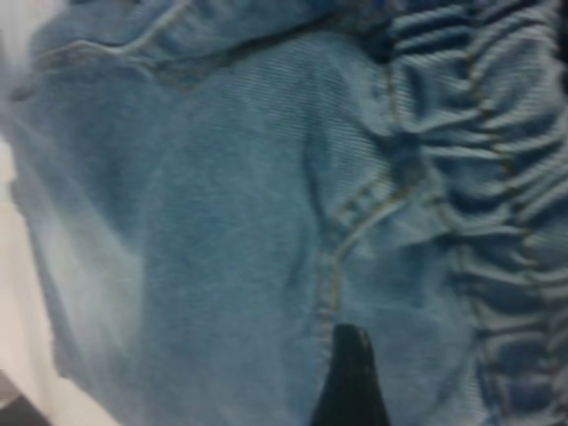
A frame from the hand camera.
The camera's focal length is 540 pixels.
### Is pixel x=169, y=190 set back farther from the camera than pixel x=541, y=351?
yes

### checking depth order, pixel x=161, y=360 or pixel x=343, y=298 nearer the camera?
pixel x=343, y=298

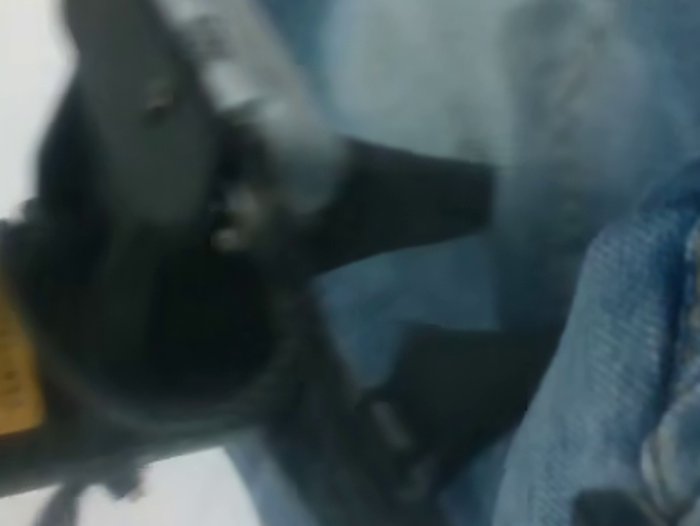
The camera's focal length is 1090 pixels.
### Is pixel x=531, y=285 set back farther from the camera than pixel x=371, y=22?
no

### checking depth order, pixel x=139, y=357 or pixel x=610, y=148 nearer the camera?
pixel x=139, y=357

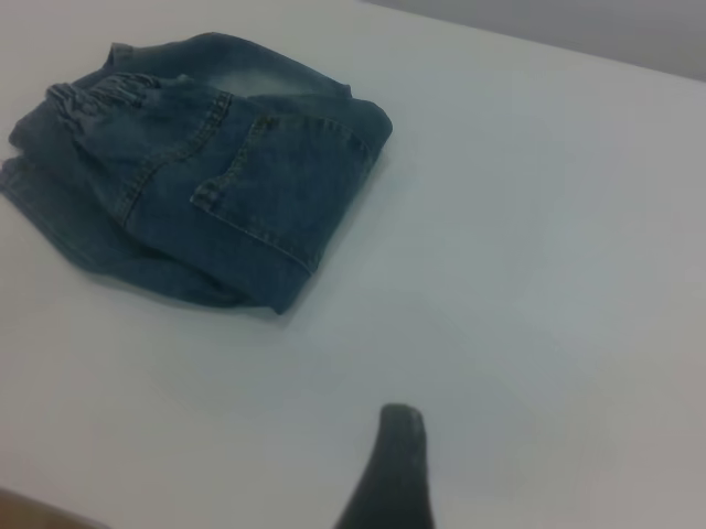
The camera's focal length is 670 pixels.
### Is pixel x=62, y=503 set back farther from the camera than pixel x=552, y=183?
no

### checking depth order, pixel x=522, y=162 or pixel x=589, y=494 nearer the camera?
pixel x=589, y=494

